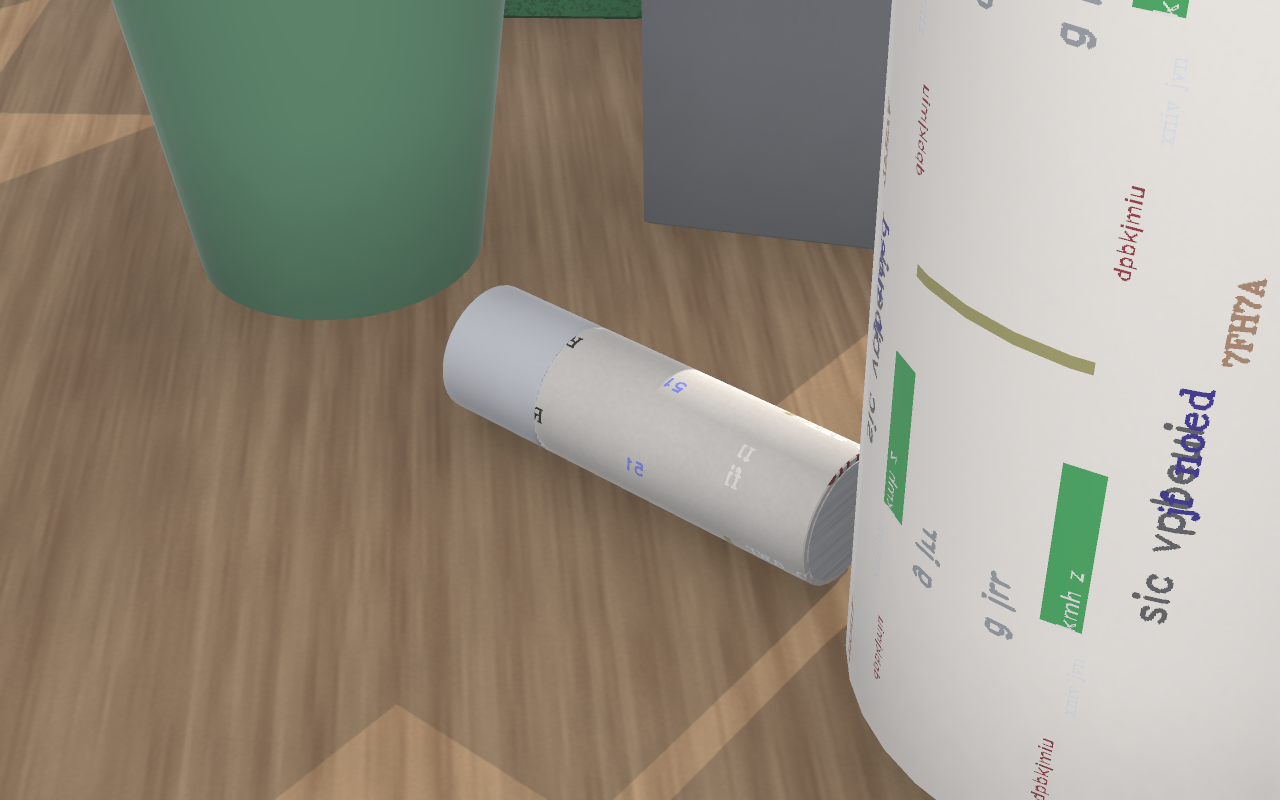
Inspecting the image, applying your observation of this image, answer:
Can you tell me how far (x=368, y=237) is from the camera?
1.066 ft

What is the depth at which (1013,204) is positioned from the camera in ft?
0.614

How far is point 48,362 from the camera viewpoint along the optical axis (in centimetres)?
32.6

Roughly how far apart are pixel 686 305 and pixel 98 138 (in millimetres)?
134

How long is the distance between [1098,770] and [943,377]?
50 mm

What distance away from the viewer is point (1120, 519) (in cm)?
19.8

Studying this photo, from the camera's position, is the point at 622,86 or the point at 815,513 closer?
the point at 815,513

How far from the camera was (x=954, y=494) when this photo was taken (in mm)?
212

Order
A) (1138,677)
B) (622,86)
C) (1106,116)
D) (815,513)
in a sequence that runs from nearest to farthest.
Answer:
(1106,116) → (1138,677) → (815,513) → (622,86)

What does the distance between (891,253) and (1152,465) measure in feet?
0.124

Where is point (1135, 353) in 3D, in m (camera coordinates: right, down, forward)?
(0.048, -0.004, 0.187)

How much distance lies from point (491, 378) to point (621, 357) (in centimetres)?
2.2

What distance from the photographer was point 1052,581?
207 mm

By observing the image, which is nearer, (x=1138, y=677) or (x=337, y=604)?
(x=1138, y=677)

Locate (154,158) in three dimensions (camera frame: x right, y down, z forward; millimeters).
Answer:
(-96, -48, 383)

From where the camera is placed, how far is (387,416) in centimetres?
31.3

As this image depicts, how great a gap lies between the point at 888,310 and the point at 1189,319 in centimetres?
4.1

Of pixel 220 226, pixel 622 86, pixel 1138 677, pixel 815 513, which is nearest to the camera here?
pixel 1138 677

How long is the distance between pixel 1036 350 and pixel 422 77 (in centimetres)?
14.6

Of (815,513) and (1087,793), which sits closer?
(1087,793)

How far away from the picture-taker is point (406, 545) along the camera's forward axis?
11.30 inches

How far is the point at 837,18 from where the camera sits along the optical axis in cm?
32.7

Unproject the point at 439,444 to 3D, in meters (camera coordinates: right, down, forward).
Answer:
(-0.032, 0.007, 0.307)
